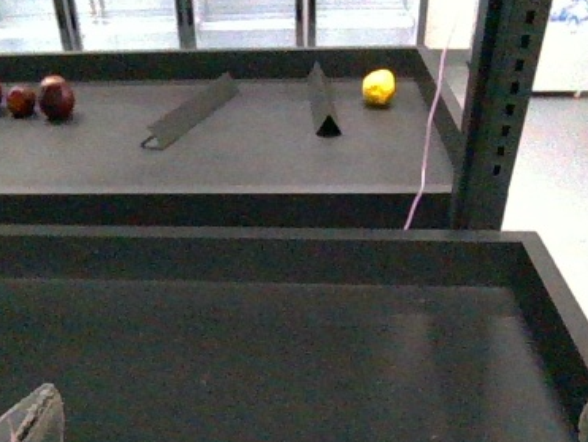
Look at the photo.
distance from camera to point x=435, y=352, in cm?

I'd estimate 70.9 centimetres.

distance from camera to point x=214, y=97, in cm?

I'd estimate 138.2 centimetres.

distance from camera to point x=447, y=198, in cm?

I'd estimate 88.2 centimetres.

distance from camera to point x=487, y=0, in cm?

I'd estimate 69.6 centimetres.

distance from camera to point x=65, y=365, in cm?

I'd estimate 68.2 centimetres.

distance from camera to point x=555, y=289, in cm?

I'd estimate 71.2 centimetres.

